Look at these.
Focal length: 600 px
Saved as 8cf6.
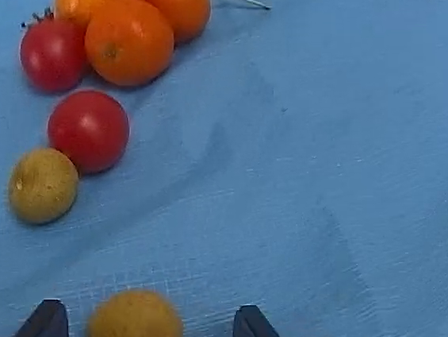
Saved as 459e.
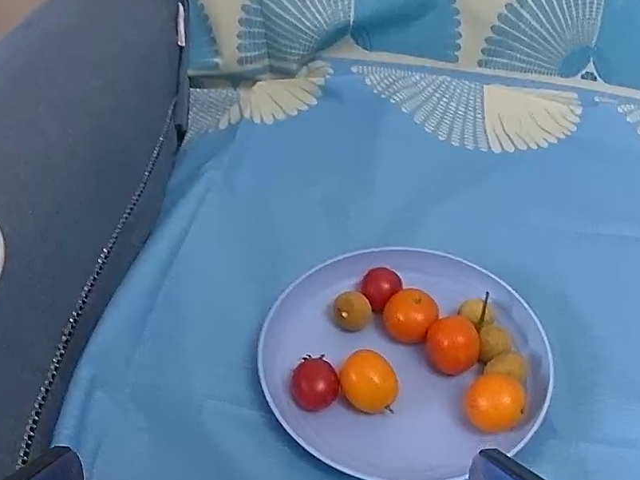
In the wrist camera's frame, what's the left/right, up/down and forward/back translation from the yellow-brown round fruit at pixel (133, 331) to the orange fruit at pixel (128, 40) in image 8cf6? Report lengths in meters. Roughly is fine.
left by 0.00 m, then up by 0.10 m, then forward by 0.08 m
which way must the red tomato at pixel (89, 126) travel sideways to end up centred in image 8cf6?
right
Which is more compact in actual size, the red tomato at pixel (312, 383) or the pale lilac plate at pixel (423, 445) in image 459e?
the red tomato
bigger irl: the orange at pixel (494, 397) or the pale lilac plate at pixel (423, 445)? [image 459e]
the pale lilac plate
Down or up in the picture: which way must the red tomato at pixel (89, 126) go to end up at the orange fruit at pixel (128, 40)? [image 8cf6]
up
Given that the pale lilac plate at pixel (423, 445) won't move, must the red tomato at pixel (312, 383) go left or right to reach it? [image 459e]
right
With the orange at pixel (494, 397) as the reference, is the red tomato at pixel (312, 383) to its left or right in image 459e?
left
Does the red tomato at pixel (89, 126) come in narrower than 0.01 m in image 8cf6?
nope
